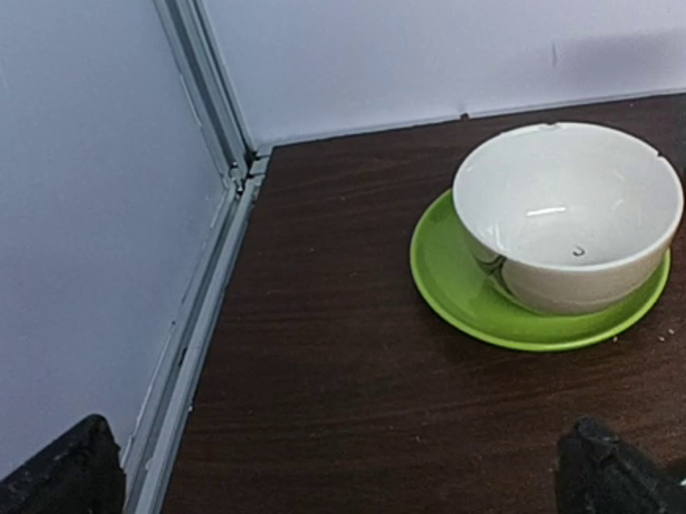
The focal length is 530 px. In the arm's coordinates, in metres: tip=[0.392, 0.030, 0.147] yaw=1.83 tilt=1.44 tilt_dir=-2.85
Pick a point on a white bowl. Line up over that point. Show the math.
White bowl: pixel (570, 207)
Where the gripper would land: below the picture
Gap right in the picture ≈ 0.116 m
Gap up in the picture ≈ 0.187 m
Picture right, in the arm's axes = (cos(yaw), sin(yaw)) = (cos(1.83), sin(1.83)) = (-0.256, 0.967)
Picture up, in the arm's axes = (-sin(yaw), cos(yaw)) = (-0.967, -0.256)
Move = gap right × picture right + gap up × picture up = 0.116 × (-0.256, 0.967) + 0.187 × (-0.967, -0.256) = (-0.211, 0.064) m
Target = tip + move = (0.392, 0.030) + (-0.211, 0.064) = (0.181, 0.094) m
Distance to move = √((-0.211)² + 0.064²) = 0.220 m
Lined up to begin with (within 0.02 m)? 0.220 ≥ 0.02, so no
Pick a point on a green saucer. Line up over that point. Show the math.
Green saucer: pixel (458, 289)
Where the gripper would land: below the picture
Gap right in the picture ≈ 0.041 m
Gap up in the picture ≈ 0.157 m
Picture right, in the arm's axes = (cos(yaw), sin(yaw)) = (cos(1.83), sin(1.83)) = (-0.256, 0.967)
Picture up, in the arm's axes = (-sin(yaw), cos(yaw)) = (-0.967, -0.256)
Move = gap right × picture right + gap up × picture up = 0.041 × (-0.256, 0.967) + 0.157 × (-0.967, -0.256) = (-0.162, -0.001) m
Target = tip + move = (0.392, 0.030) + (-0.162, -0.001) = (0.230, 0.029) m
Distance to move = √((-0.162)² + (-0.001)²) = 0.162 m
Lined up to begin with (within 0.02 m)? 0.162 ≥ 0.02, so no
